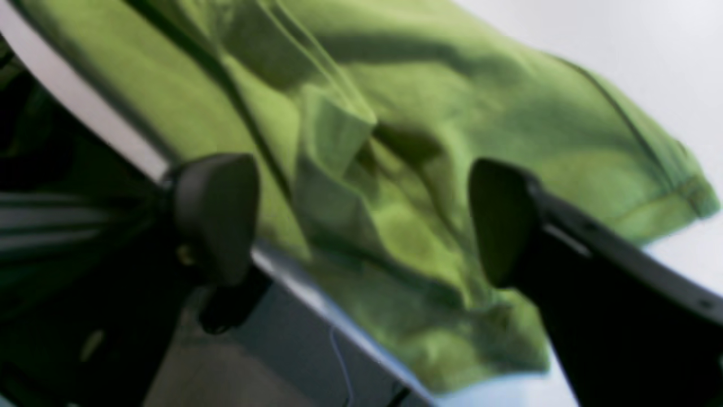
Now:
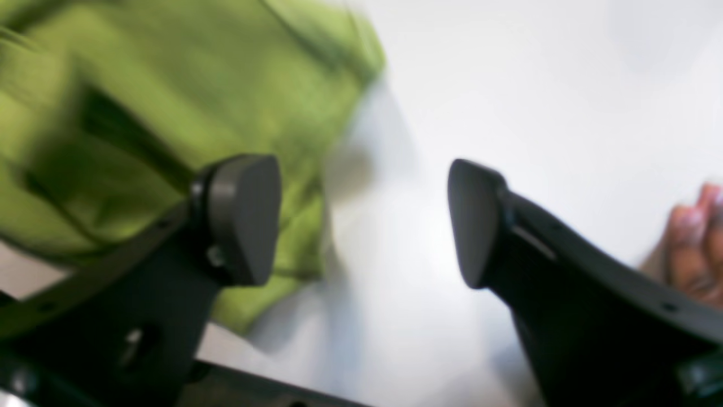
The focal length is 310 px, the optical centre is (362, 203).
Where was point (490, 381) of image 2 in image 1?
out of view
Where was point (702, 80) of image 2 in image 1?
out of view
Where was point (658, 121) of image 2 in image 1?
out of view
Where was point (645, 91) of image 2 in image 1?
out of view
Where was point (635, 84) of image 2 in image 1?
out of view
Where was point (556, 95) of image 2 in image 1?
out of view
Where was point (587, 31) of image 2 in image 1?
out of view
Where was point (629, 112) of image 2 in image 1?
out of view
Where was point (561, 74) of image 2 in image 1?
out of view
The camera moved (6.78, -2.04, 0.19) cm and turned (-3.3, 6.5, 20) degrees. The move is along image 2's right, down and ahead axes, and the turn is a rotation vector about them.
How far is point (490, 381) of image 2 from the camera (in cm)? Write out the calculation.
Match in image 1: out of view, so can't triangulate
Depth ~ 19.1 cm
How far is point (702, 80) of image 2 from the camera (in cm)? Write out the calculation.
Match in image 1: out of view, so can't triangulate
Depth ~ 18.1 cm
